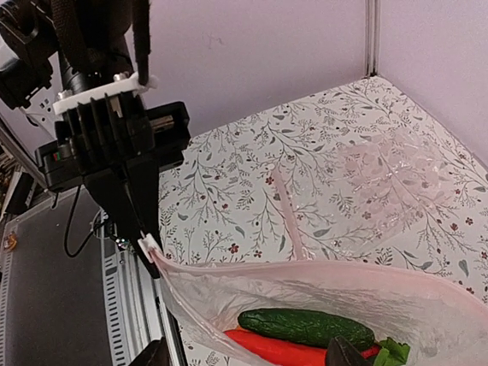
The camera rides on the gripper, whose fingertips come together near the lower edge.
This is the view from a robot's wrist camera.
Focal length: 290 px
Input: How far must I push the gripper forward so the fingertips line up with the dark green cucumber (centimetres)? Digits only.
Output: 15.1
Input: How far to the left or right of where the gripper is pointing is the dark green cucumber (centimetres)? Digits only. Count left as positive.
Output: -7.9
